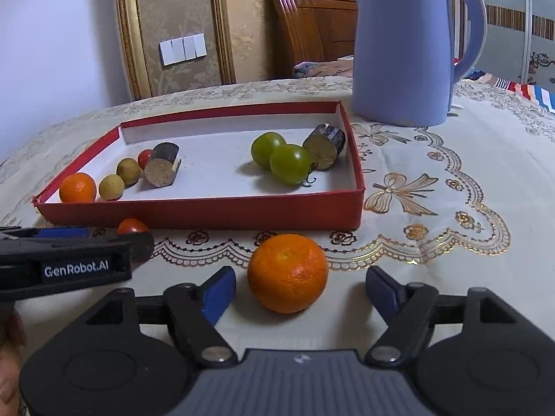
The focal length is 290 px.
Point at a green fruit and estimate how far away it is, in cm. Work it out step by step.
Location: (263, 147)
Endpoints: (257, 163), (276, 132)
Size in the image = √((276 − 257)² + (163 − 132)²) = 36 px
Actual size ≈ 3.4 cm
Distance = focal length × actual size ÷ size in the image = 290 × 3.4 ÷ 36 = 27.4 cm
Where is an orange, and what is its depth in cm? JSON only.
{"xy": [288, 267], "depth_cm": 12.5}
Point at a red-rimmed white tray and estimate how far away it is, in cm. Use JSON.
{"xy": [220, 189], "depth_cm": 25.4}
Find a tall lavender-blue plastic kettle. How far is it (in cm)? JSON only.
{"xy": [404, 77], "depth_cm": 33.4}
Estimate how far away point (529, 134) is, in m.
0.341
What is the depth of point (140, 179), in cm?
28.2
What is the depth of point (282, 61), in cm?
116.8
